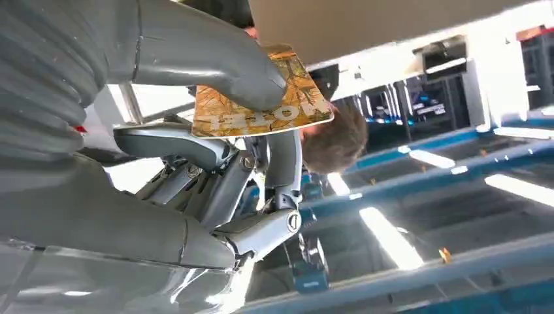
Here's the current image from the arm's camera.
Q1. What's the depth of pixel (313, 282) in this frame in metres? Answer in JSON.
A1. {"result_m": 2.10}

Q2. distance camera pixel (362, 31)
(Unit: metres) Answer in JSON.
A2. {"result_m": 0.28}

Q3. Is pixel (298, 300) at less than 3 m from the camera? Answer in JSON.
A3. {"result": true}

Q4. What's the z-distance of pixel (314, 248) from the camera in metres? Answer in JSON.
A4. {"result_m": 2.21}

